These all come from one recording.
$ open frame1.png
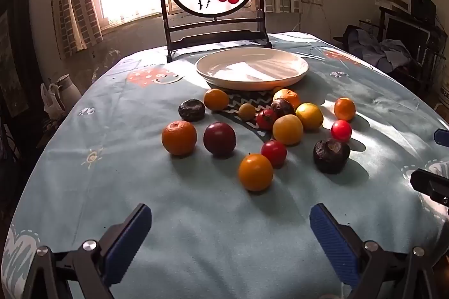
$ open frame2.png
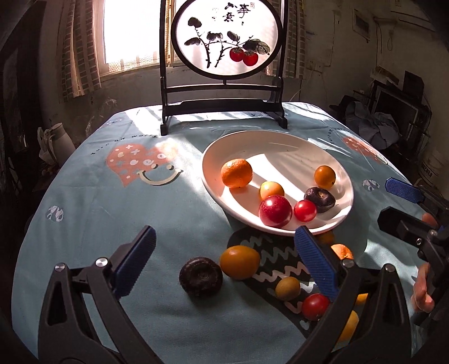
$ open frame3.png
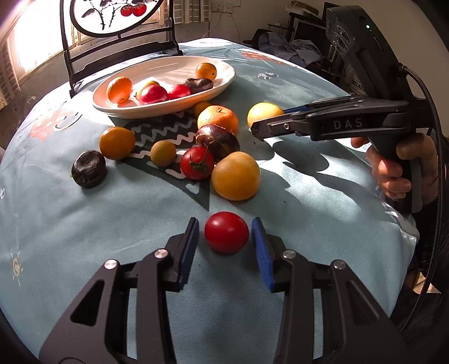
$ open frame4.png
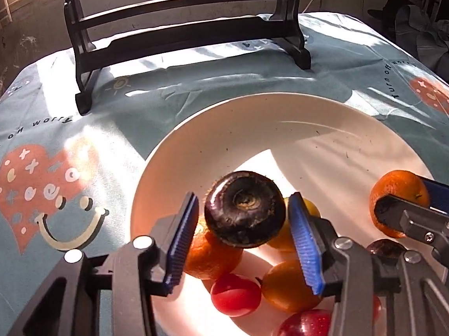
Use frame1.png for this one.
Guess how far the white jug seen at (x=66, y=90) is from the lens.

approx. 0.736 m

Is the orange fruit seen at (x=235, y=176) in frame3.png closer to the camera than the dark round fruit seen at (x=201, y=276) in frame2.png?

yes

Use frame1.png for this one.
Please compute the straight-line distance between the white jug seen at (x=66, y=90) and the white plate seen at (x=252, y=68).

approx. 0.978 m

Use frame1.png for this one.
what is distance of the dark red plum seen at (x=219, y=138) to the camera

approx. 0.226 m

